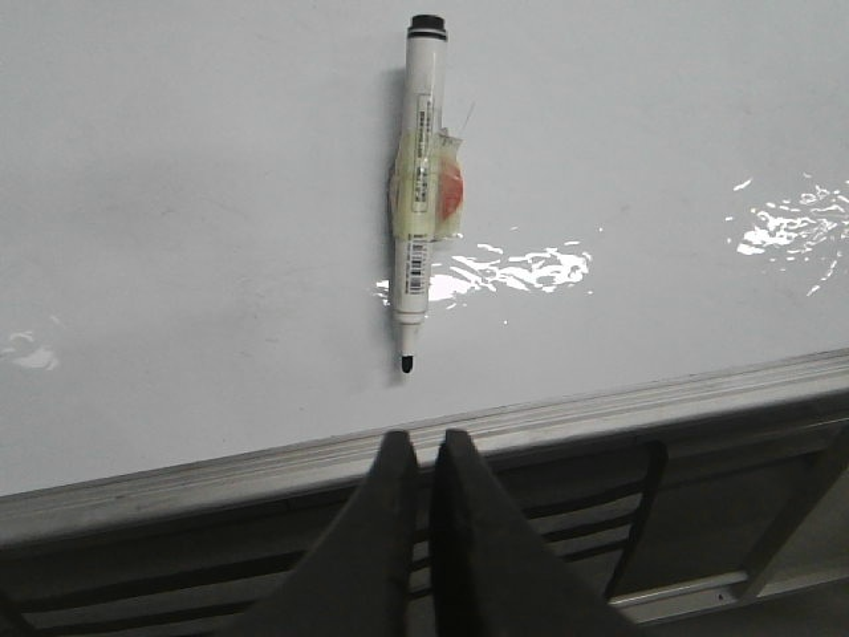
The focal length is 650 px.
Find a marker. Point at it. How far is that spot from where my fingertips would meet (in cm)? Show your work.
Where the fingertips would meet: at (423, 477), depth ≈ 11.6 cm
Marker: at (417, 165), depth ≈ 24.7 cm
Ahead = object depth − fingertip depth = 24.7 − 11.6 = 13.1 cm
Right of the fingertips ≈ -0.3 cm
Down from the fingertips ≈ -8.1 cm
Distance = √(ahead² + right² + down²) = √(13.1² + (-0.3)² + (-8.1)²) = 15.4 cm
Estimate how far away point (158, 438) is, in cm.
27.1
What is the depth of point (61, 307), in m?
0.260
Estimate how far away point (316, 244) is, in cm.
27.1
